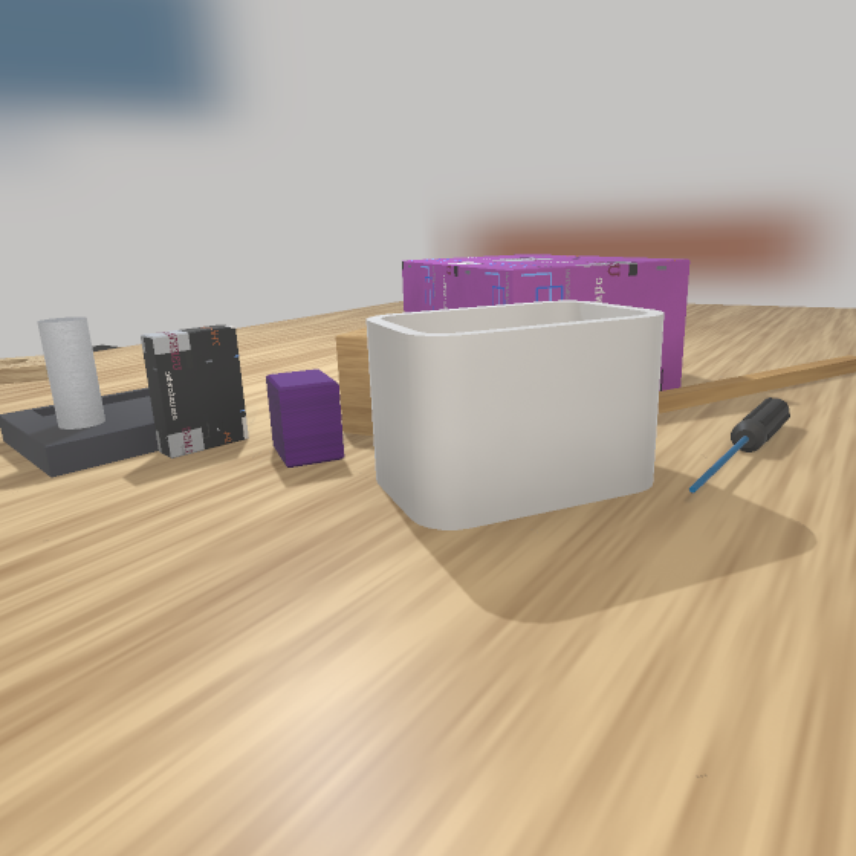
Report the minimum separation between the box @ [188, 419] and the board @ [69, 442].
0.4 cm.
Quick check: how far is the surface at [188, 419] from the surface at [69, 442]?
5.8 cm.
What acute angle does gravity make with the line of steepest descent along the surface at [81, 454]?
0°.
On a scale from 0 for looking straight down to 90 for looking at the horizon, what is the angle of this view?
74°.
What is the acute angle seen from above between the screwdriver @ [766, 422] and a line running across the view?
51°.
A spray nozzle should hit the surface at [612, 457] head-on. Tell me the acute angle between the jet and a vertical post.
90°.
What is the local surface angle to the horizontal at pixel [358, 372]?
90°.
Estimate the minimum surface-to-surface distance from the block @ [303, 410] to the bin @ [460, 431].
2.9 cm.
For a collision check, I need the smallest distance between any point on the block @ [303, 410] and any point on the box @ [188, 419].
2.7 cm.
